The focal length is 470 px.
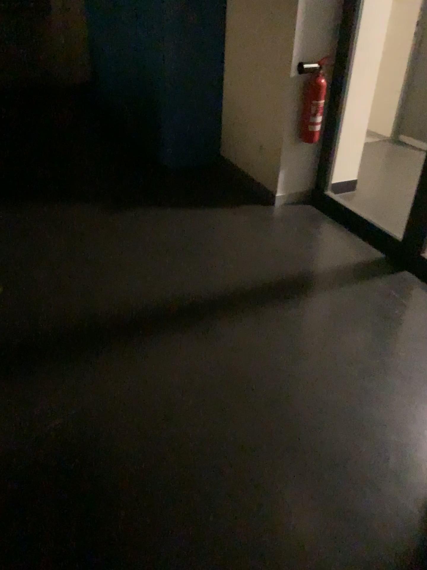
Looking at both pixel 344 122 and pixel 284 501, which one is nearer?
pixel 284 501

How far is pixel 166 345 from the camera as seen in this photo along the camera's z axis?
212cm

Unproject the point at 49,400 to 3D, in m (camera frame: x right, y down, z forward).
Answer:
(-0.63, 0.47, 1.82)

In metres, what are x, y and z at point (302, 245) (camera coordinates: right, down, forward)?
(0.55, -0.21, 2.92)

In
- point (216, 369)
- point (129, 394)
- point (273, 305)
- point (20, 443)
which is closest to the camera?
point (20, 443)

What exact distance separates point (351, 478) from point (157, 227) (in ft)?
6.44

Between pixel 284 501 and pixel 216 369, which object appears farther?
pixel 216 369

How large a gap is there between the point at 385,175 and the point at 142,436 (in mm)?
3143

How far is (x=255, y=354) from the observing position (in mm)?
2084

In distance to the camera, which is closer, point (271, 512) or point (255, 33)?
point (271, 512)

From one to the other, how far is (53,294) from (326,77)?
2.13 meters

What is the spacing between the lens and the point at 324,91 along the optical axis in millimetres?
3051

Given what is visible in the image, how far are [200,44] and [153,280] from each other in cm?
200

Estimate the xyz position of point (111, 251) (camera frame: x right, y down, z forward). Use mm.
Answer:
(-595, -160, 2787)

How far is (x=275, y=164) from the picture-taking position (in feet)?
10.7

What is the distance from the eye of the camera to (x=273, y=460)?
64.4 inches

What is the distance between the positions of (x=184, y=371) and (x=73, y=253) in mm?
1165

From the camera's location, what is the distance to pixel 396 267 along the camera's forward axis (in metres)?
2.73

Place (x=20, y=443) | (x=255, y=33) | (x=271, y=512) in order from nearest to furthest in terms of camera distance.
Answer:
1. (x=271, y=512)
2. (x=20, y=443)
3. (x=255, y=33)

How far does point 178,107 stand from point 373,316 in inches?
91.2

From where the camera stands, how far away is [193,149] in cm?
393

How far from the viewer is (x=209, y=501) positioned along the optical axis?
59.4 inches

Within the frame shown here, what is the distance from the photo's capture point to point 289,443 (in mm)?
1698
